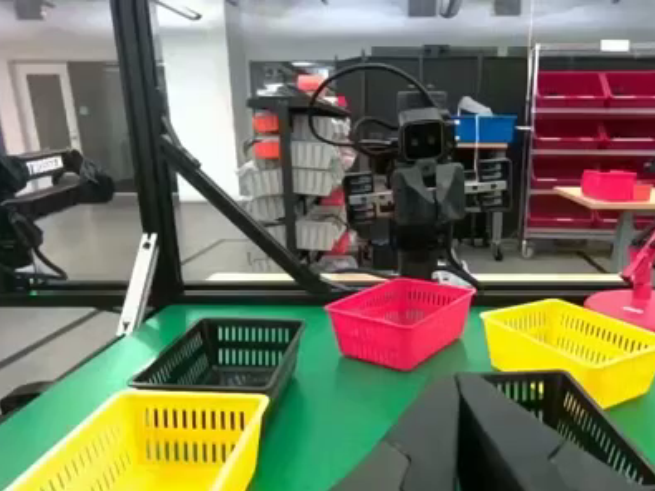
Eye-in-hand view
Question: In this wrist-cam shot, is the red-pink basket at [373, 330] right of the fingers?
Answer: Nope

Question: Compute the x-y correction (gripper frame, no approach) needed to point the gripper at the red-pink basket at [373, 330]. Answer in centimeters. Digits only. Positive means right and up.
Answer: -3.9, -17.0

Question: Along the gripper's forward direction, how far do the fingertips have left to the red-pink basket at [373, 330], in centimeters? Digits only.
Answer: 41.1

